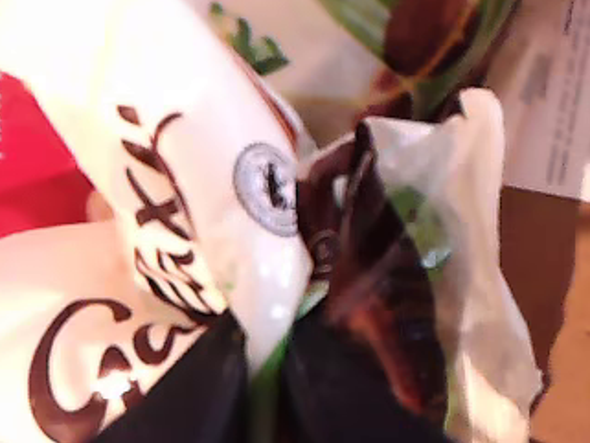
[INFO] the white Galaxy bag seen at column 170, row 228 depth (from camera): 126 mm
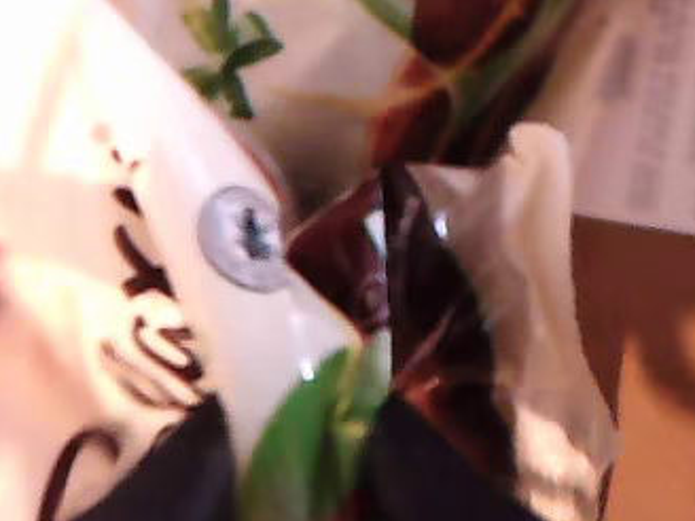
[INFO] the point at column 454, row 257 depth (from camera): 132 mm
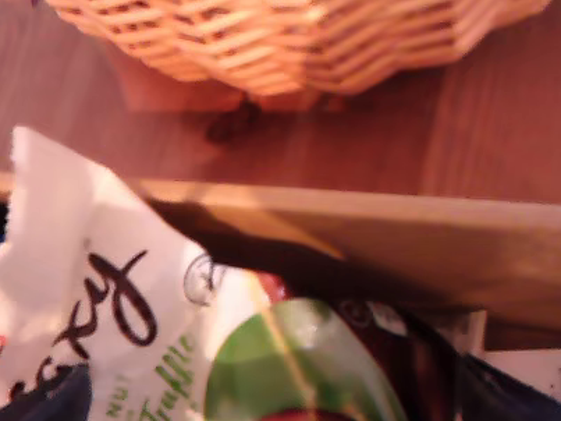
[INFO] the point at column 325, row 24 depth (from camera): 160 mm
